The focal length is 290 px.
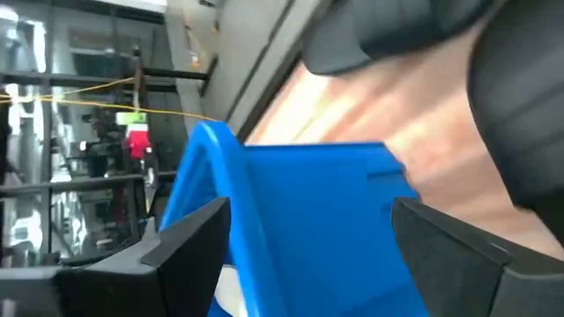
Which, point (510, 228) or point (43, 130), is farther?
point (43, 130)

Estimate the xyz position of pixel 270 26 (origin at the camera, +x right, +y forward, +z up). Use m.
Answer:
(-0.123, 2.045, 0.951)

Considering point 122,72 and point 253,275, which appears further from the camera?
point 122,72

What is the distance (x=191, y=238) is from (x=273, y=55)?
2.101 meters

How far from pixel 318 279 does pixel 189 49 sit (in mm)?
4165

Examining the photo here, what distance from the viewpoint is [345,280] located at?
7.68 inches

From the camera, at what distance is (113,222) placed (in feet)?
11.265

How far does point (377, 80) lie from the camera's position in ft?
1.053

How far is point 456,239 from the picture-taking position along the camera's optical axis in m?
0.071

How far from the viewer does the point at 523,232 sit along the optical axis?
21.3cm

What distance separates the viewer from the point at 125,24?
4168mm

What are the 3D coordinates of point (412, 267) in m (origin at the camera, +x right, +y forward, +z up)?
(0.041, 0.092, -0.035)

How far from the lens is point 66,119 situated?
3.400 metres

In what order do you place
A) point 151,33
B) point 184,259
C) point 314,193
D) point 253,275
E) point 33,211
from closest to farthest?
point 184,259, point 253,275, point 314,193, point 33,211, point 151,33

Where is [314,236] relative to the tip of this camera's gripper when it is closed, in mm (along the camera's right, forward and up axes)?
(8, 91, -36)

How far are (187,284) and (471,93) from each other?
0.749 feet

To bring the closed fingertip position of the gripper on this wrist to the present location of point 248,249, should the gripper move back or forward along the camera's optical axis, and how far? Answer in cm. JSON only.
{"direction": "forward", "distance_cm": 5.2}

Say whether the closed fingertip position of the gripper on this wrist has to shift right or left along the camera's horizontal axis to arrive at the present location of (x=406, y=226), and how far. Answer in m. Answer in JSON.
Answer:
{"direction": "right", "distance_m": 0.029}

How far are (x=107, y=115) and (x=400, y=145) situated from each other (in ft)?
13.443

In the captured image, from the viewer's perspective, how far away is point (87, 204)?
3.353 metres

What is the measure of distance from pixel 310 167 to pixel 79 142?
4082 millimetres

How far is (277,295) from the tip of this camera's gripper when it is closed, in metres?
0.075

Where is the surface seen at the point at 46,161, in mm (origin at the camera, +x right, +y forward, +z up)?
(-2775, 3247, -30)

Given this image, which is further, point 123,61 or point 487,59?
point 123,61

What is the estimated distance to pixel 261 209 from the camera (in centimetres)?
18.9

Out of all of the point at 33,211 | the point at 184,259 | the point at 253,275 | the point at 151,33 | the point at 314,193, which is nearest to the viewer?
the point at 184,259

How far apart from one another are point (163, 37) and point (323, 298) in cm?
501.2
